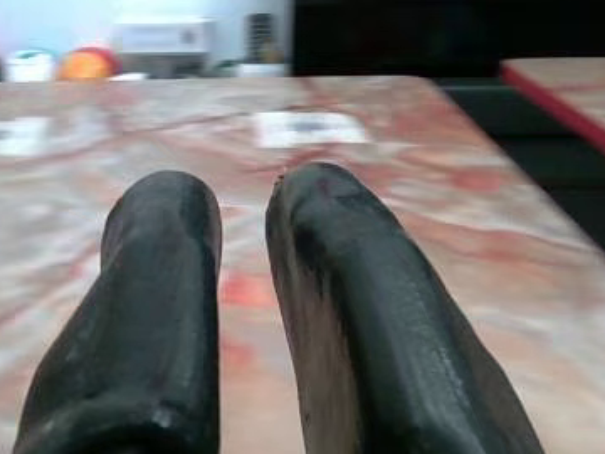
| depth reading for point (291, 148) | 616 mm |
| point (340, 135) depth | 654 mm |
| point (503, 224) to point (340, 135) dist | 212 mm |
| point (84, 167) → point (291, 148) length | 183 mm |
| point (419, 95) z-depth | 808 mm |
